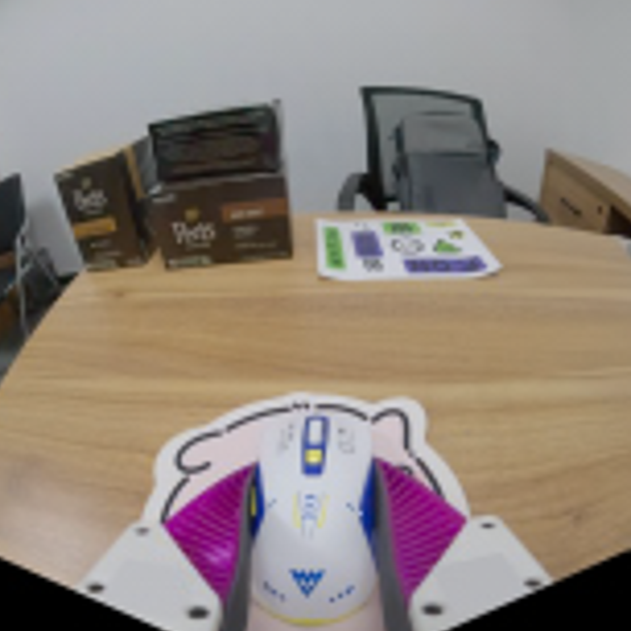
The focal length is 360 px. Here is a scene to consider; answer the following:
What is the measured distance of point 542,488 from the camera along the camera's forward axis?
175 millimetres

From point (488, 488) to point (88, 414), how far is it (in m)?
0.292

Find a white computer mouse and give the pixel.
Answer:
(307, 529)

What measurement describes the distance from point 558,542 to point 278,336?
0.265 m

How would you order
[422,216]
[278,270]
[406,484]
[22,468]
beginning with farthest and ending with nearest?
1. [422,216]
2. [278,270]
3. [22,468]
4. [406,484]

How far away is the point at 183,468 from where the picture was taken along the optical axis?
20.1cm

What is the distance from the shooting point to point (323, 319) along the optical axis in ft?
1.032

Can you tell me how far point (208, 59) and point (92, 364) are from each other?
143.4 centimetres

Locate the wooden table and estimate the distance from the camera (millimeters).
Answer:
(463, 344), 281 millimeters

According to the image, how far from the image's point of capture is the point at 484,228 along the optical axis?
0.451 metres

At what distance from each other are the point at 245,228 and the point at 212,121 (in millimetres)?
119

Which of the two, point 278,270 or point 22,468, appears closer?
point 22,468

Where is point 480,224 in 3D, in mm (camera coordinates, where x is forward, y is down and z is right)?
(462, -130, 233)

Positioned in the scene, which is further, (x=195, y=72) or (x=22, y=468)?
(x=195, y=72)

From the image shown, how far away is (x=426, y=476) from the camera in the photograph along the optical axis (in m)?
0.190

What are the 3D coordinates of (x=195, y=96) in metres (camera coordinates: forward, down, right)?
(1.266, -0.935, -0.498)

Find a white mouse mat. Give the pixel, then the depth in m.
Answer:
(224,439), 0.219 m

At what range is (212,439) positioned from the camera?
0.721 ft

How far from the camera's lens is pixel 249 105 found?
0.978 feet

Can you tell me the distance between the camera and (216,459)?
0.208 m
